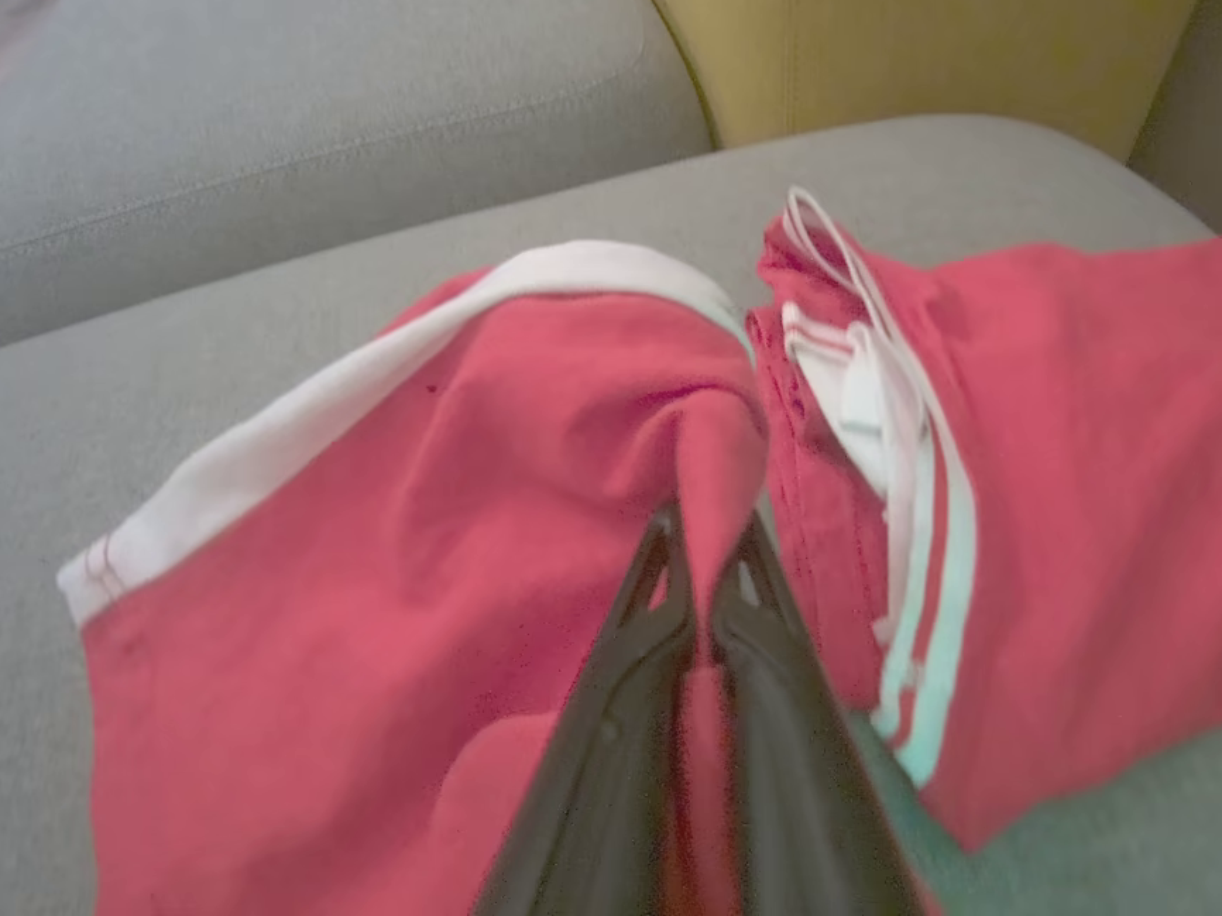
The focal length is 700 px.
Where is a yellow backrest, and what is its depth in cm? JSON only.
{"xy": [858, 10], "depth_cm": 38.9}
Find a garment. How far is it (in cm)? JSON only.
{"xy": [1153, 518], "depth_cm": 15.8}
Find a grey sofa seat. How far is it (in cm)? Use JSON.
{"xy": [332, 71], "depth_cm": 46.0}
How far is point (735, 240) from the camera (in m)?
0.28
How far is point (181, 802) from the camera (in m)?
0.13
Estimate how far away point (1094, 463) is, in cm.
16.6
